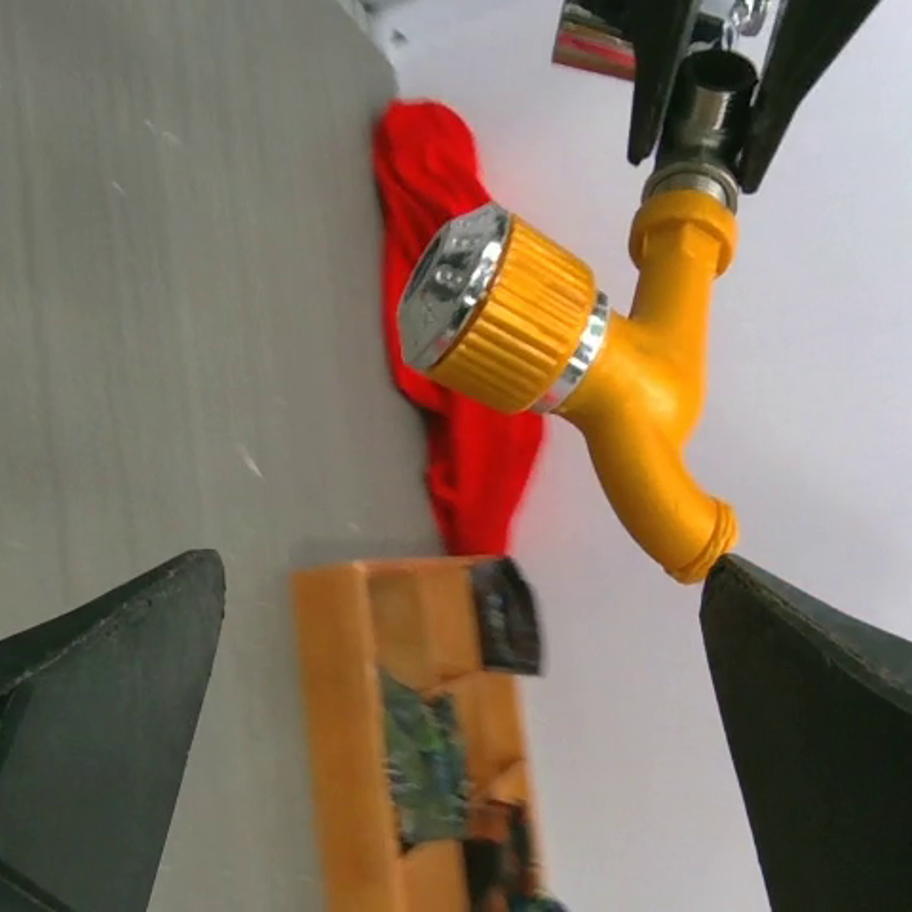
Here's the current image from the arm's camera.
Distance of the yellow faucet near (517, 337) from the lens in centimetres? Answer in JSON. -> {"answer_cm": 16.1}
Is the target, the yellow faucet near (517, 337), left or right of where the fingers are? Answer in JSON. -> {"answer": "right"}
